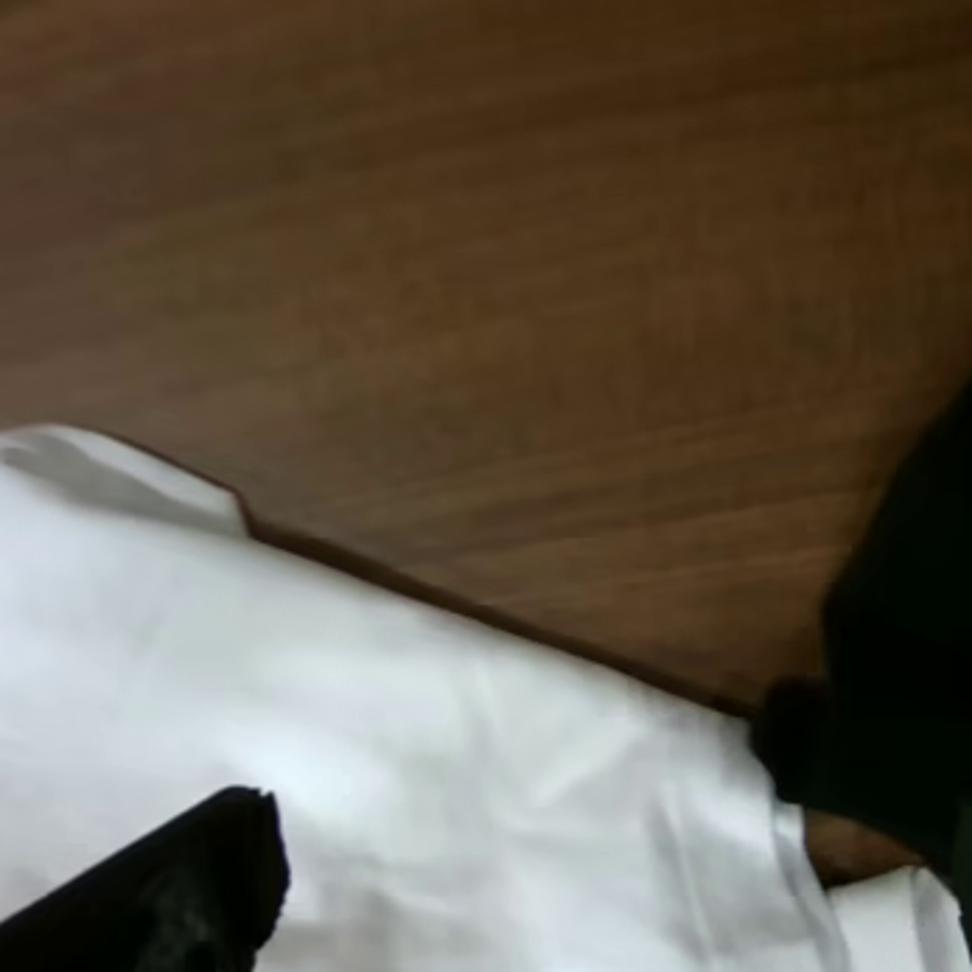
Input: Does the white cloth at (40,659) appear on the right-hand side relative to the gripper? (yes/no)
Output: No.
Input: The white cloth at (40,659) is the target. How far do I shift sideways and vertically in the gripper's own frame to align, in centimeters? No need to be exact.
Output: It's 18 cm to the left and 9 cm down.
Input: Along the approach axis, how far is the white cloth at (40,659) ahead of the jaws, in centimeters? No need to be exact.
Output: The white cloth at (40,659) is 16 cm ahead.
